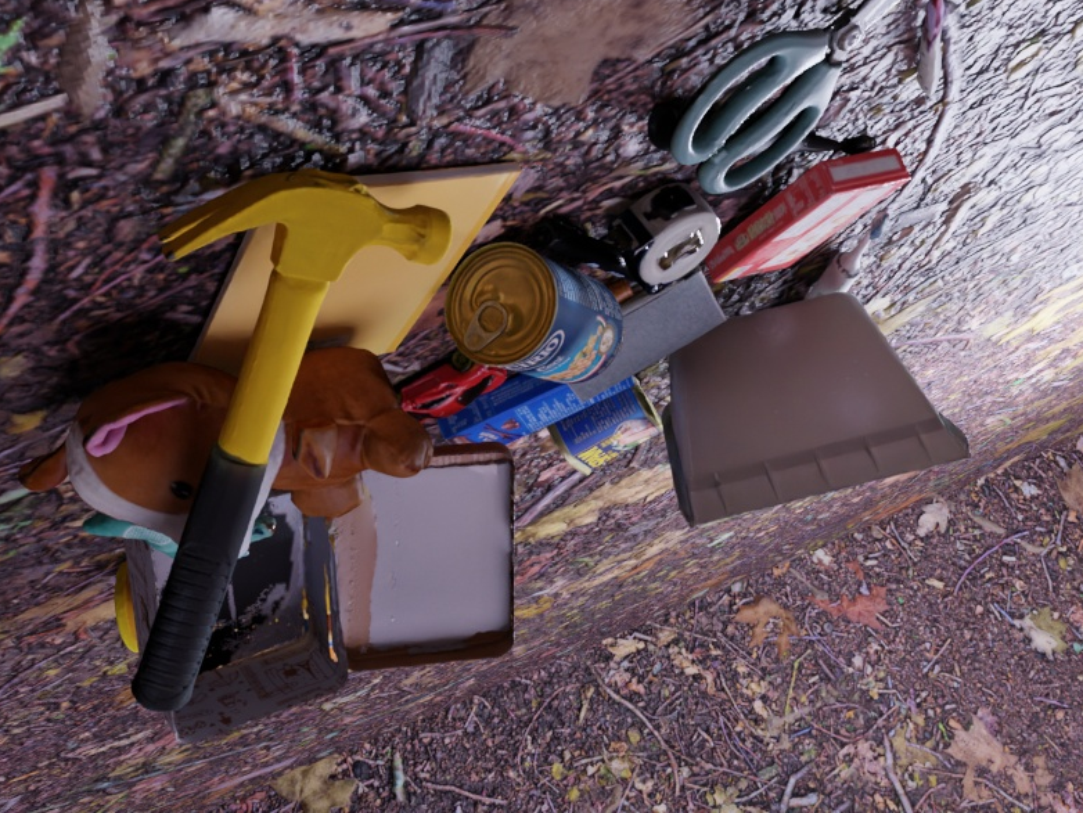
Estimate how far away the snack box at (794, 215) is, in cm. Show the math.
Edges: (709, 279), (897, 150)
True size ≈ 16.0 cm
Apparent size = √((897 - 709)² + (279 - 150)²) = 228 px
Focal length ≈ 1270 px
Depth = focal length · true size / apparent size = 1270 · 16.0 / 228 = 89.1 cm
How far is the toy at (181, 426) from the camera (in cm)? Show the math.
Edges: (21, 478), (423, 426)
True size ≈ 22.8 cm
Apparent size = √((423 - 21)² + (478 - 426)²) = 405 px
Depth = focal length · true size / apparent size = 1270 · 22.8 / 405 = 71.5 cm
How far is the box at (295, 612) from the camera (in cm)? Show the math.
Edges: (137, 639), (514, 531)
True size ≈ 28.2 cm
Apparent size = √((514 - 137)² + (639 - 531)²) = 392 px
Depth = focal length · true size / apparent size = 1270 · 28.2 / 392 = 91.4 cm
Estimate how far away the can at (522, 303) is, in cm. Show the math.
Edges: (447, 292), (622, 332)
True size ≈ 11.3 cm
Apparent size = √((622 - 447)² + (332 - 292)²) = 180 px
Depth = focal length · true size / apparent size = 1270 · 11.3 / 180 = 79.7 cm
